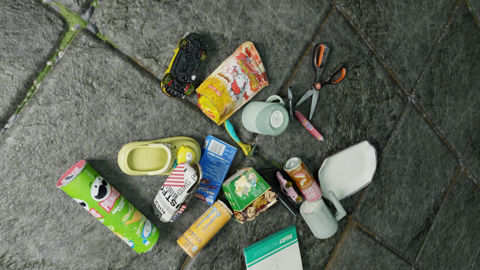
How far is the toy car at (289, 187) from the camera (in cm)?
97.7
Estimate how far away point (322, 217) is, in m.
1.00
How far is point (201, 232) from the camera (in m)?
0.83
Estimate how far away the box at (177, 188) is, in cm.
77.7
